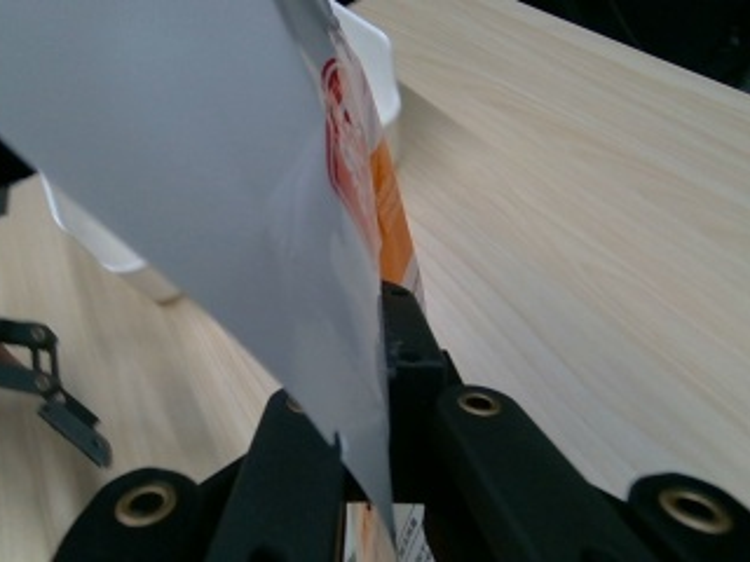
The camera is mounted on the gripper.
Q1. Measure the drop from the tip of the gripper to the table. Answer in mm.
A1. 172 mm

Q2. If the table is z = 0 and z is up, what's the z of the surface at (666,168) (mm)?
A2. 0 mm

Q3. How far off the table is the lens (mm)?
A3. 265 mm

